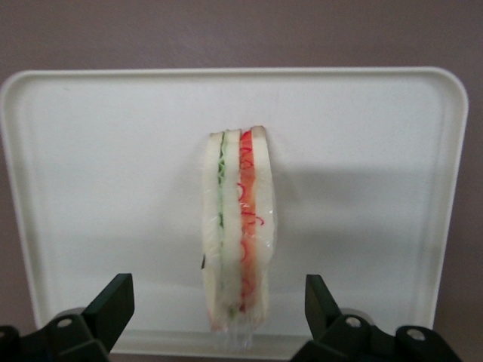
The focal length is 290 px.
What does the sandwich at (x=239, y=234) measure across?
1.9 inches.

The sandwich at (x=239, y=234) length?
6.0 inches.

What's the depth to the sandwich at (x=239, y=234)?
7.3 inches.

